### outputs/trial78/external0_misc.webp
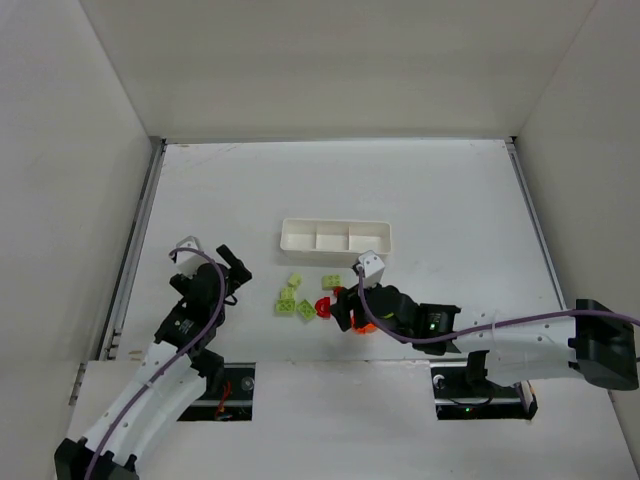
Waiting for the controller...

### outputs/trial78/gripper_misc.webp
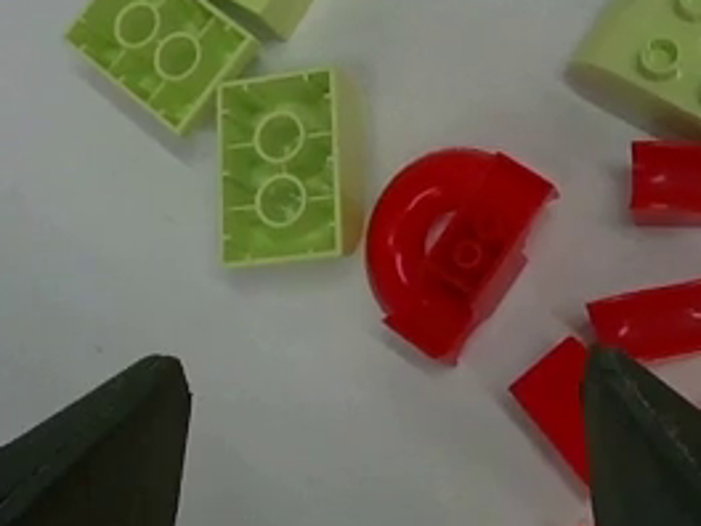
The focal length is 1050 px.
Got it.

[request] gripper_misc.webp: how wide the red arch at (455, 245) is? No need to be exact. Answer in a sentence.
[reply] To fit around the red arch at (455, 245), the fingers should spread 38 mm.
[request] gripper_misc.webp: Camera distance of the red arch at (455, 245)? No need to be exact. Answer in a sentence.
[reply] The estimated depth of the red arch at (455, 245) from the camera is 243 mm.
